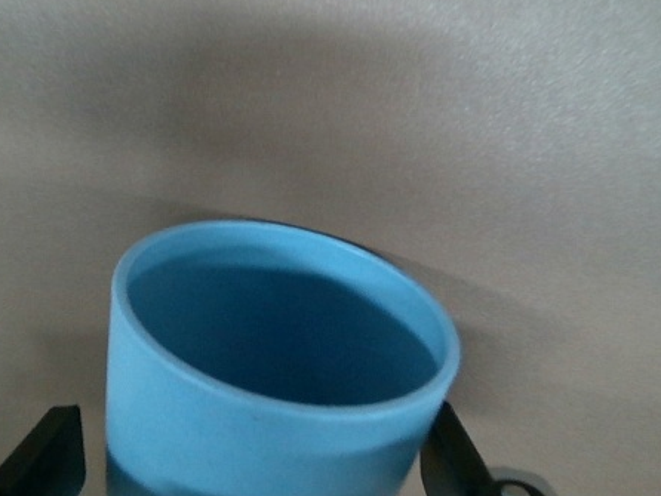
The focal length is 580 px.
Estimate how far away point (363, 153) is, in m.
0.150
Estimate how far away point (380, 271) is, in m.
0.153
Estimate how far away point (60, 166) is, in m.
0.161
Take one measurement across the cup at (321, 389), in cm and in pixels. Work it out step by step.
Physical size ≈ 7.2 cm
Endpoints: (107, 389), (446, 389)
Size in pixels = 446 - 107 = 339 px
